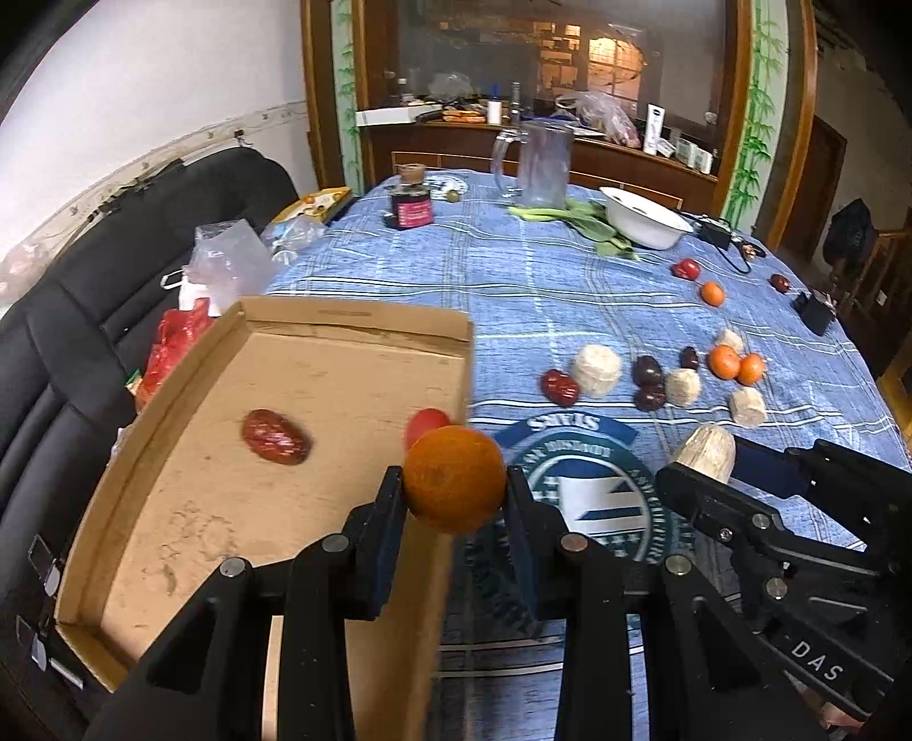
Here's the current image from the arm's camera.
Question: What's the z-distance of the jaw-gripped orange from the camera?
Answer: 0.103 m

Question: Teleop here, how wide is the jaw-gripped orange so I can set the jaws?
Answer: 0.033 m

